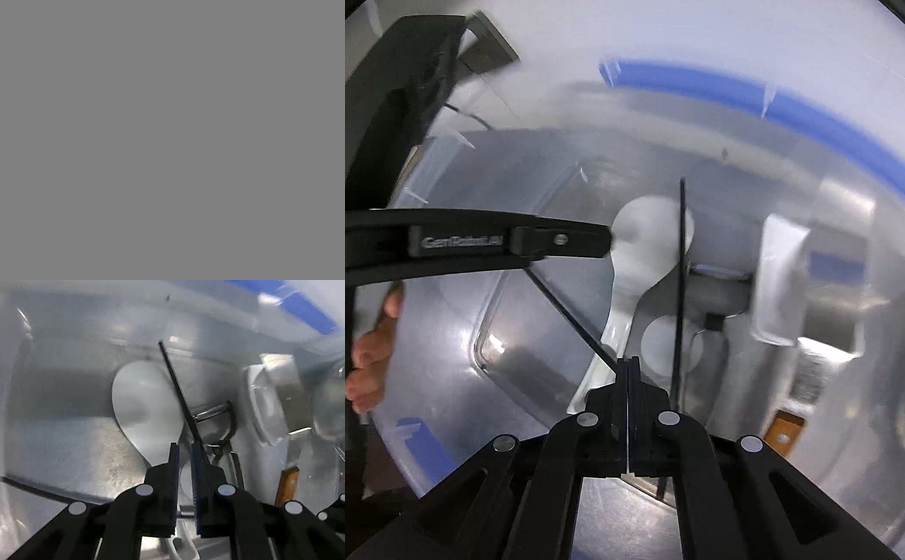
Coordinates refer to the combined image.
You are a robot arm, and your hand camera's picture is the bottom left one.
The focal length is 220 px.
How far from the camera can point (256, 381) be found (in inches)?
8.26

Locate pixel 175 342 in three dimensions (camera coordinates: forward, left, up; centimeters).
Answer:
(21.4, -0.2, 8.1)

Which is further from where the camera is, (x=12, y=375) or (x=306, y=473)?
(x=306, y=473)

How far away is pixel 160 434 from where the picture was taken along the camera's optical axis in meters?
0.20

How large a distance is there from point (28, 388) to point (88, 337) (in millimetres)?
70

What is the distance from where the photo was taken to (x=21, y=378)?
14.7cm

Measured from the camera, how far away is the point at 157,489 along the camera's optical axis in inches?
3.66

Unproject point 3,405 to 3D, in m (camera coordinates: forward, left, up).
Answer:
(0.139, 0.140, 0.008)

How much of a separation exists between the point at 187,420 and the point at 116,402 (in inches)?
2.74

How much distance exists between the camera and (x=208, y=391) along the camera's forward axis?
23.0cm

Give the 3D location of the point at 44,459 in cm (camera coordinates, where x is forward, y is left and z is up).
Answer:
(15.3, 10.5, -3.4)

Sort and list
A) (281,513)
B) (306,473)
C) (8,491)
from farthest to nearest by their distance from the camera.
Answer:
(306,473), (8,491), (281,513)

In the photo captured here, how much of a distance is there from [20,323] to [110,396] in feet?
0.36

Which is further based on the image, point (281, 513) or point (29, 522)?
point (29, 522)

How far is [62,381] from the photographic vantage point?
0.17m

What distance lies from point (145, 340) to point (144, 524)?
0.17 metres

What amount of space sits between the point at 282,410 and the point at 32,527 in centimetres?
27.1

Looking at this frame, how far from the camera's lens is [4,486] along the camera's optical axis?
135 mm

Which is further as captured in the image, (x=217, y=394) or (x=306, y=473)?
(x=306, y=473)

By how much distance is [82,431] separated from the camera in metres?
0.17

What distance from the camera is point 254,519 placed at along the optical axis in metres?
0.07

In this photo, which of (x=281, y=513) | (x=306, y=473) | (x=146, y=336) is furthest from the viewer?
(x=306, y=473)

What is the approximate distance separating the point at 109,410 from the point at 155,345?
7.9 centimetres
